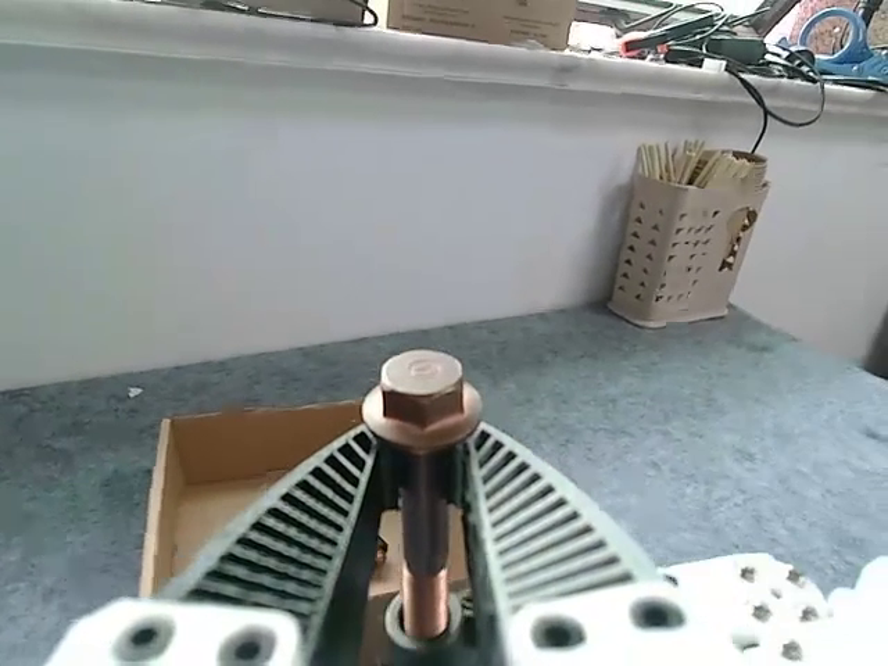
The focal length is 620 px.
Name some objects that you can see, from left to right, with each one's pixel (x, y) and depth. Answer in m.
- open cardboard box: [208, 468]; 0.384 m
- black cable: [788, 63]; 0.730 m
- black cable: [874, 85]; 0.828 m

